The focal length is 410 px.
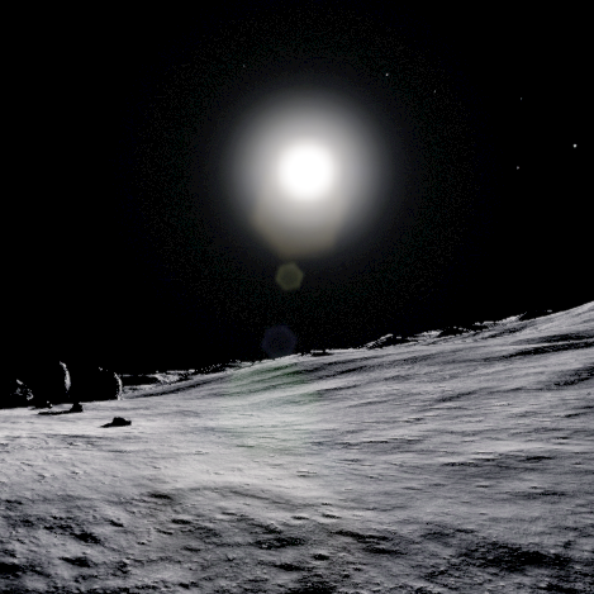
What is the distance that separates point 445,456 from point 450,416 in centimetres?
944

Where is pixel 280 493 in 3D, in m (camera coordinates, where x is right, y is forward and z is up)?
(-0.61, 14.54, -7.24)

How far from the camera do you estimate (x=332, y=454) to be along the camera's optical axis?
19.8 meters

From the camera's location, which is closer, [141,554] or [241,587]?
[241,587]

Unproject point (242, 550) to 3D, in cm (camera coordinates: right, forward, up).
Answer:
(-146, 1054, -679)

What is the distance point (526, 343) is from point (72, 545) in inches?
3336

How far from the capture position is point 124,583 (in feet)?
29.7

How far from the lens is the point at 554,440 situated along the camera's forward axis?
18445mm

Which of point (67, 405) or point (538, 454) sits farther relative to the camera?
point (67, 405)

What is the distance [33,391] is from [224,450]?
5406cm

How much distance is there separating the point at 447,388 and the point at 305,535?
1238 inches

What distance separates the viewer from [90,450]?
2108 cm

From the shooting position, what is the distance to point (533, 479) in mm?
14248

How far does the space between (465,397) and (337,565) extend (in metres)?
26.4

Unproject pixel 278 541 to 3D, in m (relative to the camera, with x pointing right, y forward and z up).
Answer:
(-0.53, 10.96, -6.80)

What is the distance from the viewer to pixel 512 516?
11.8m

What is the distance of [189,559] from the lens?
33.3 ft

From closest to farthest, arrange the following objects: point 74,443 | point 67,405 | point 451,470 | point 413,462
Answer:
point 451,470 → point 413,462 → point 74,443 → point 67,405

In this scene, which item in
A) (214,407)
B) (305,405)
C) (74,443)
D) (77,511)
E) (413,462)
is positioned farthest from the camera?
(214,407)

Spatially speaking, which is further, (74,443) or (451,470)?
(74,443)

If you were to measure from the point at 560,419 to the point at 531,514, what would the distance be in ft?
40.4

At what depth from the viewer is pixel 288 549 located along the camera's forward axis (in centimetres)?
1058

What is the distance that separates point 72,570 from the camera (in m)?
9.46
